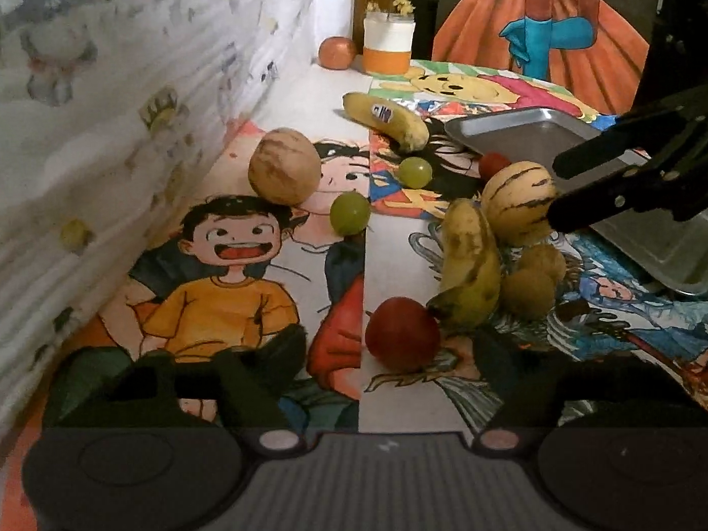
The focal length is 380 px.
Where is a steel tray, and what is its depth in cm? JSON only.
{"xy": [513, 131], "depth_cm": 40.4}
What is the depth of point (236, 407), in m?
0.069
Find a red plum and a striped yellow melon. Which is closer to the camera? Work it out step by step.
Red plum: at (402, 333), depth: about 14.8 cm
Striped yellow melon: at (520, 203), depth: about 21.1 cm
Depths: 14.8 < 21.1
Closer to the camera: red plum
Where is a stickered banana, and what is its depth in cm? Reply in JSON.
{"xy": [385, 121], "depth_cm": 35.2}
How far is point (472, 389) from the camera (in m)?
0.150
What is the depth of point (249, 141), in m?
0.314
